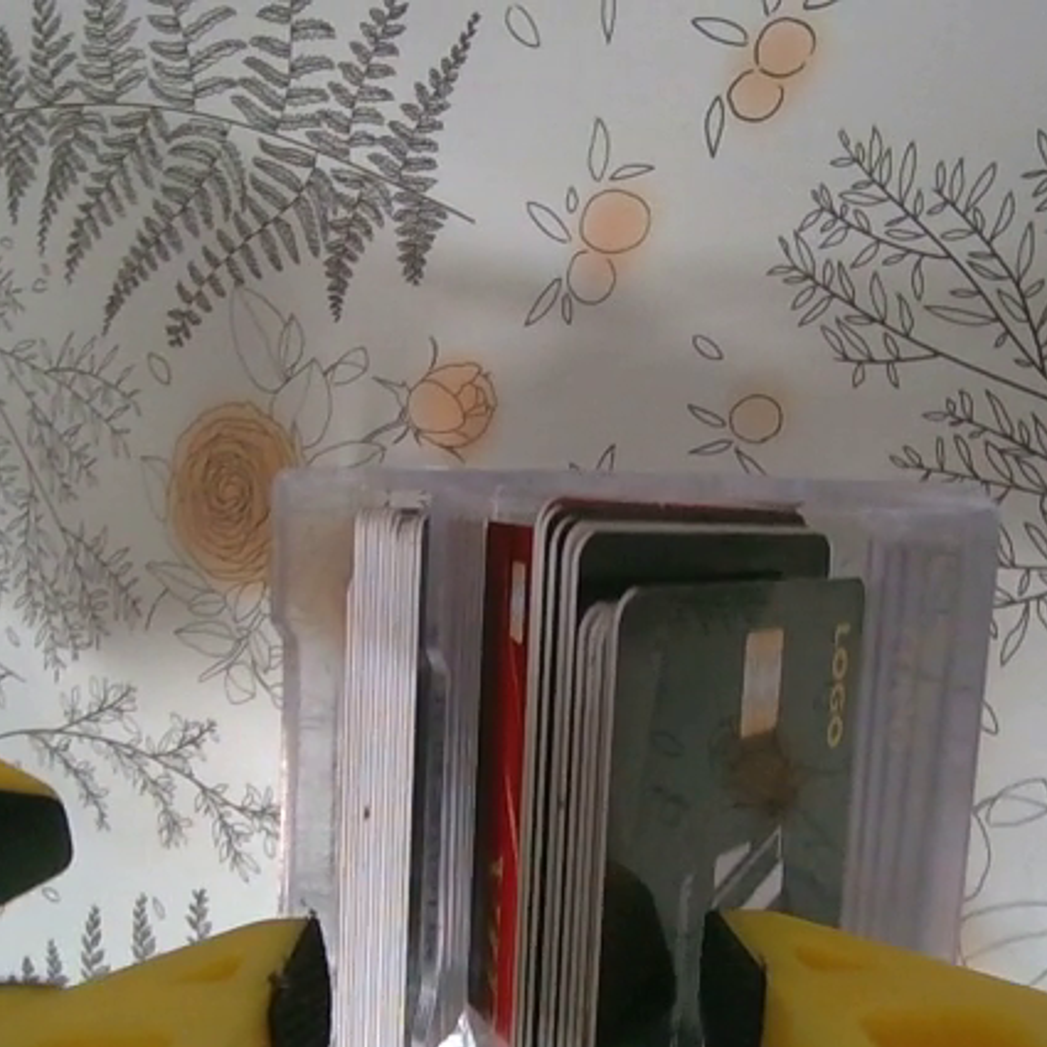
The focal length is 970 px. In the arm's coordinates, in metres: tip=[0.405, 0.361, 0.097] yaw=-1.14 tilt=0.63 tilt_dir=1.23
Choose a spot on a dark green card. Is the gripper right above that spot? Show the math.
Dark green card: at (732, 740)
Going straight down, the gripper lands at: (545, 934)
Offset right in the image ~ 0.015 m
Offset up in the image ~ 0.019 m
Image right, in the arm's axes = (cos(yaw), sin(yaw)) = (cos(-1.14), sin(-1.14)) = (0.418, -0.909)
Image up, in the arm's axes = (-sin(yaw), cos(yaw)) = (0.909, 0.418)
Move = offset right * image right + offset up * image up = 0.015 * (0.418, -0.909) + 0.019 * (0.909, 0.418) = (0.024, -0.006) m
Target = tip + move = (0.405, 0.361) + (0.024, -0.006) = (0.429, 0.355) m
Distance to move = sqrt(0.024**2 + (-0.006)**2) = 0.025 m
Lined up (within 0.02 m)? 0.025 >= 0.02, so no
